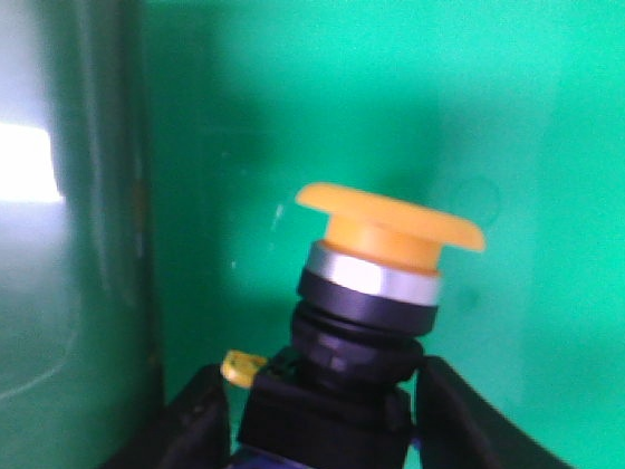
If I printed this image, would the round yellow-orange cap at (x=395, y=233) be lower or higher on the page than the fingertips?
The round yellow-orange cap at (x=395, y=233) is higher in the image.
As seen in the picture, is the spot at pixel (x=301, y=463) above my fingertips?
No.
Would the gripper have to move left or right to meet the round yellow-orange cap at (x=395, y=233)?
The round yellow-orange cap at (x=395, y=233)? right.
